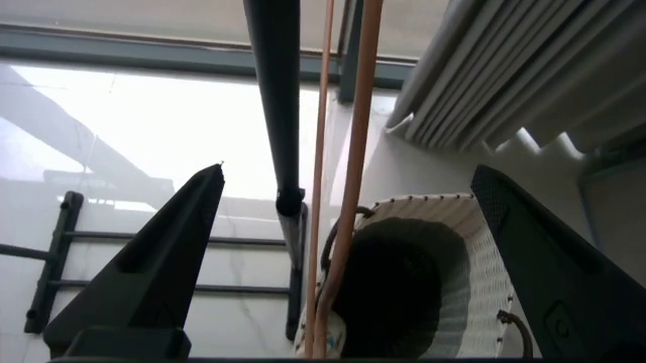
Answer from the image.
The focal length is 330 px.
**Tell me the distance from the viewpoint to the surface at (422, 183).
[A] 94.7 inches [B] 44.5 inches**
[B]

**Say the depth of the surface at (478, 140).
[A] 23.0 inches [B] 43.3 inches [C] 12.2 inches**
[B]

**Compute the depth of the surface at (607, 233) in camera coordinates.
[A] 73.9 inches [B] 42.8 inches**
[B]

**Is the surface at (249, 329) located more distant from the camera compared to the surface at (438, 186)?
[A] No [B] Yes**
[A]

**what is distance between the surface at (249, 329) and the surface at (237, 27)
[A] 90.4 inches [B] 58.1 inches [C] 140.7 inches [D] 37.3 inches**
[D]

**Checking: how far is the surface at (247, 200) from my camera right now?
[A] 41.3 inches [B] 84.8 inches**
[A]

